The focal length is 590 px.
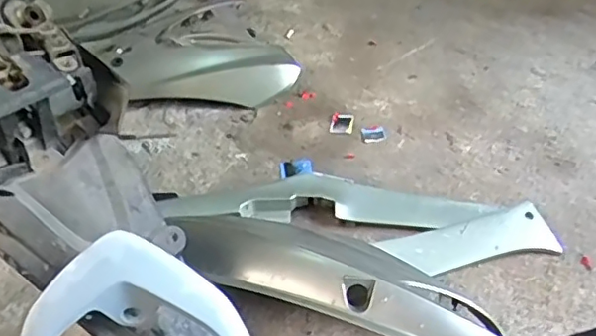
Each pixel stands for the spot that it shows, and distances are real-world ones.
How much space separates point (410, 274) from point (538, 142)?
0.516 meters

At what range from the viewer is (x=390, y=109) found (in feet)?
4.138

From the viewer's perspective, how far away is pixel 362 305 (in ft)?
2.454

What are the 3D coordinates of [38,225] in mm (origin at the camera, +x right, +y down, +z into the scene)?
(-266, 61, 641)

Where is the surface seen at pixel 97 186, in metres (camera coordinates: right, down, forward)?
(-0.218, 0.022, 0.676)

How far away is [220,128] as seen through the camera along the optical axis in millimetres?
1228

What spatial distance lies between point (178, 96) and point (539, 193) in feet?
2.576

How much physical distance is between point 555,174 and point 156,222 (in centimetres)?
76.5

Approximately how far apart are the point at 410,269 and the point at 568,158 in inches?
19.49

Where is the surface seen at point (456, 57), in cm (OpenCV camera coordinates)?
(37.6, -25.9, 137.4)

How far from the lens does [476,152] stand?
3.747 feet

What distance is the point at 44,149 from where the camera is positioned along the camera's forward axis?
2.203ft

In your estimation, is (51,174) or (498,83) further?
(498,83)

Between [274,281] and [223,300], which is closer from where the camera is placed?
[223,300]

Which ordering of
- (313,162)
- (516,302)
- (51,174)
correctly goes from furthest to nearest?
(313,162) → (516,302) → (51,174)

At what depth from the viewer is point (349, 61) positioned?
1.420m

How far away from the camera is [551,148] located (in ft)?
3.771

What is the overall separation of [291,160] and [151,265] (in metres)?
0.565

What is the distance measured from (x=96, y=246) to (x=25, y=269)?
0.096m

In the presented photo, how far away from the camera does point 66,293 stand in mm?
617

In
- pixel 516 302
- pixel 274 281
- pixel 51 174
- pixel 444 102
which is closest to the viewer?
pixel 51 174

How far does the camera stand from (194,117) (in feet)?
4.147

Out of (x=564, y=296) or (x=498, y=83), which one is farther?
(x=498, y=83)
